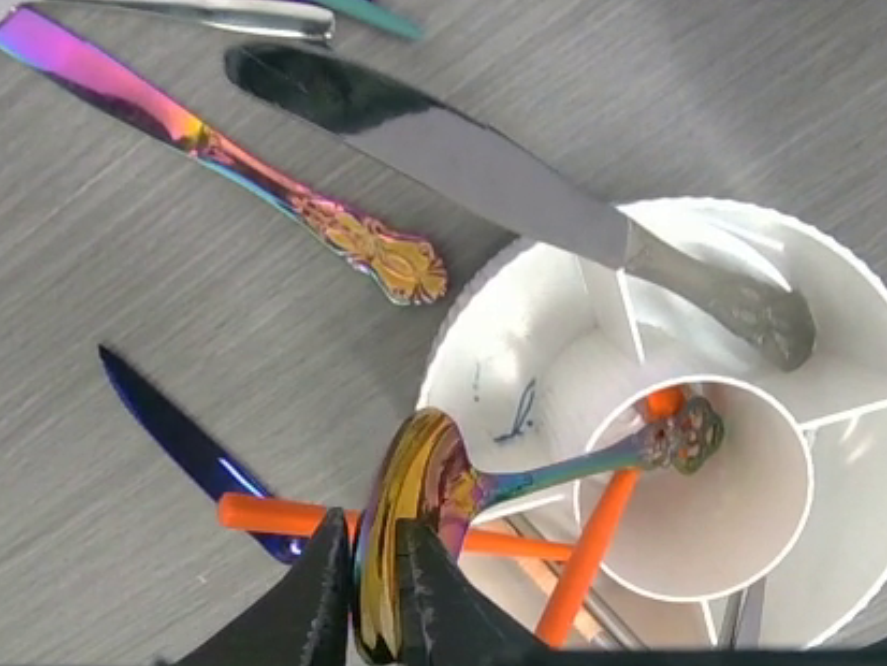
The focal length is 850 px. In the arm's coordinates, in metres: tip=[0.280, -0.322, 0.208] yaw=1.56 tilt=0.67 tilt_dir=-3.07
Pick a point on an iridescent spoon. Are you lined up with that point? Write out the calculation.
Iridescent spoon: at (428, 499)
Going straight down, the gripper lands at: (414, 372)
Offset right in the picture ≈ 0.009 m
Offset up in the picture ≈ 0.004 m
Picture right, in the arm's axes = (cos(yaw), sin(yaw)) = (cos(1.56), sin(1.56)) = (0.011, 1.000)
Picture up, in the arm's axes = (-sin(yaw), cos(yaw)) = (-1.000, 0.011)
Move = offset right × picture right + offset up × picture up = 0.009 × (0.011, 1.000) + 0.004 × (-1.000, 0.011) = (-0.004, 0.009) m
New position = tip + move = (0.280, -0.322) + (-0.004, 0.009) = (0.276, -0.313) m
Length of the move = √((-0.004)² + 0.009²) = 0.010 m
Lined up (within 0.02 m)? 0.010 < 0.02, so yes
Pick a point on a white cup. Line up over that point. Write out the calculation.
White cup: at (847, 327)
Going straight down, the gripper lands at: (414, 372)
Offset right in the picture ≈ 0.132 m
Offset up in the picture ≈ 0.025 m
Picture right, in the arm's axes = (cos(yaw), sin(yaw)) = (cos(1.56), sin(1.56)) = (0.011, 1.000)
Picture up, in the arm's axes = (-sin(yaw), cos(yaw)) = (-1.000, 0.011)
Move = offset right × picture right + offset up × picture up = 0.132 × (0.011, 1.000) + 0.025 × (-1.000, 0.011) = (-0.024, 0.132) m
New position = tip + move = (0.280, -0.322) + (-0.024, 0.132) = (0.256, -0.190) m
Length of the move = √((-0.024)² + 0.132²) = 0.134 m
Lined up before the move (within 0.02 m)? 0.134 ≥ 0.02, so no
